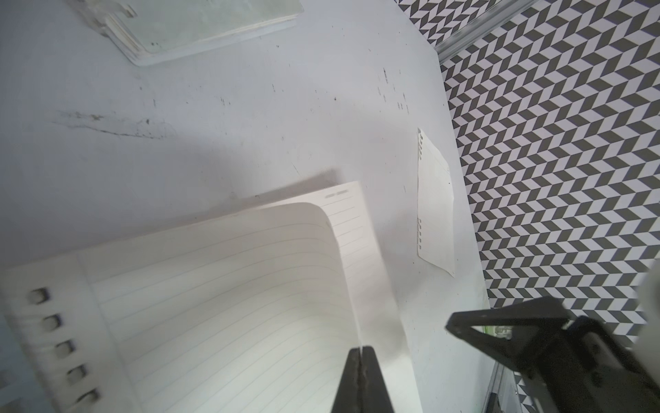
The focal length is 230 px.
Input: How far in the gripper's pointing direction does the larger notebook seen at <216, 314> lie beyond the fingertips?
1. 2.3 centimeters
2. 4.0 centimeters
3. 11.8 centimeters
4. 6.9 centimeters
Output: 1
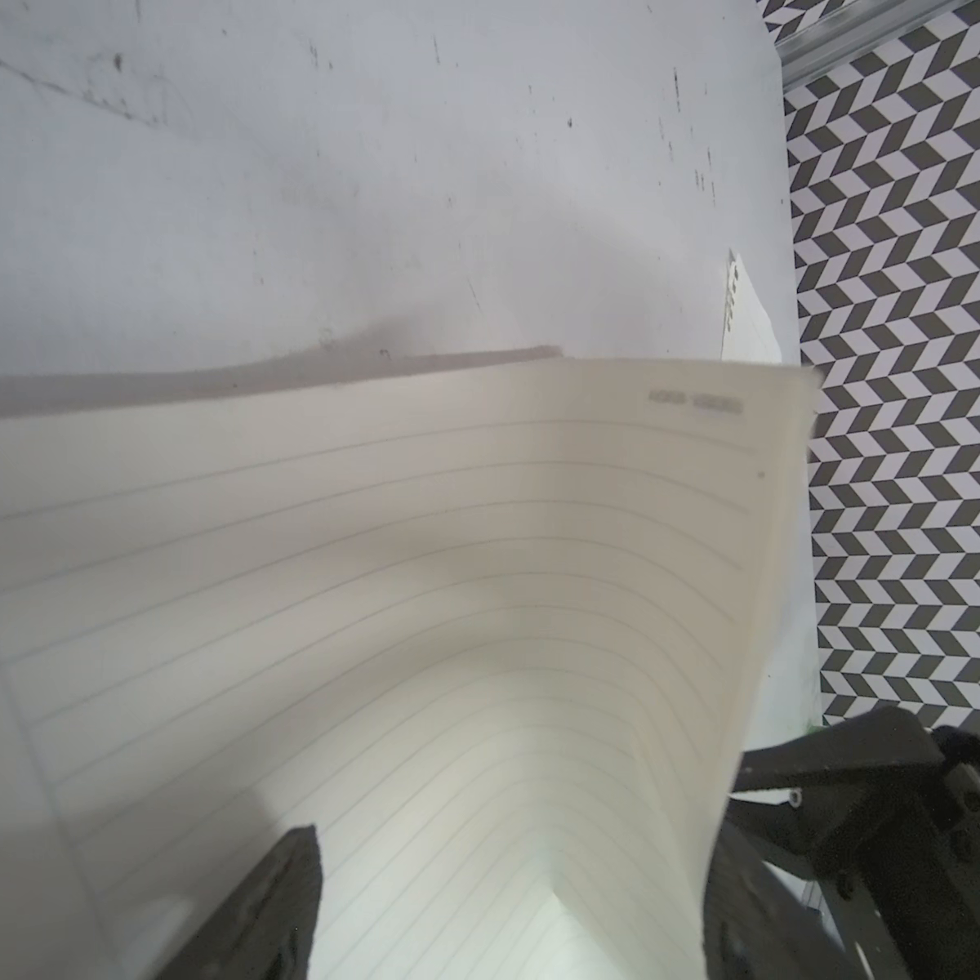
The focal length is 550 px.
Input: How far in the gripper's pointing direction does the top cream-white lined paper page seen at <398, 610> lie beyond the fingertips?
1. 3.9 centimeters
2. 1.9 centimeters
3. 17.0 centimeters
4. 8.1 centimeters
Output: 1
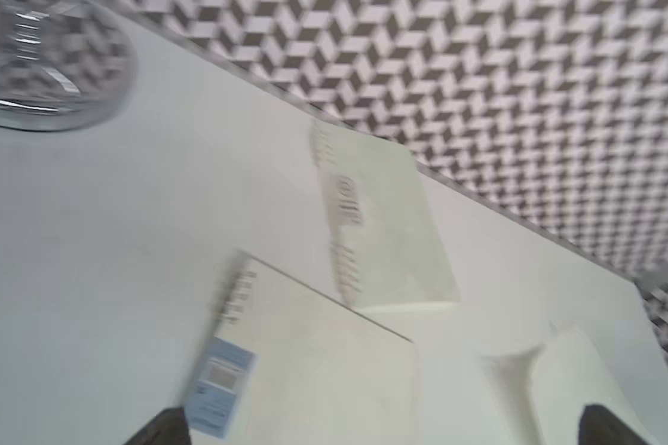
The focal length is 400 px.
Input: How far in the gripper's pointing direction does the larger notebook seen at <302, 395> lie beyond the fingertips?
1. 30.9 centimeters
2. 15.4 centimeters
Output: 2
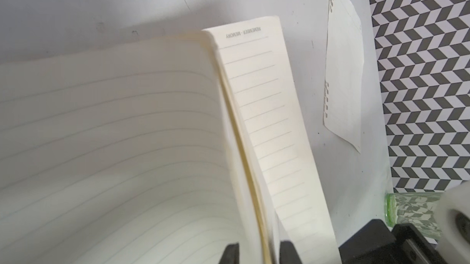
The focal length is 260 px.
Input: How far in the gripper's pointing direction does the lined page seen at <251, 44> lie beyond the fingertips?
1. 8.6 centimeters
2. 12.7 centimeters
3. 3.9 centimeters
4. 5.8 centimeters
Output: 2
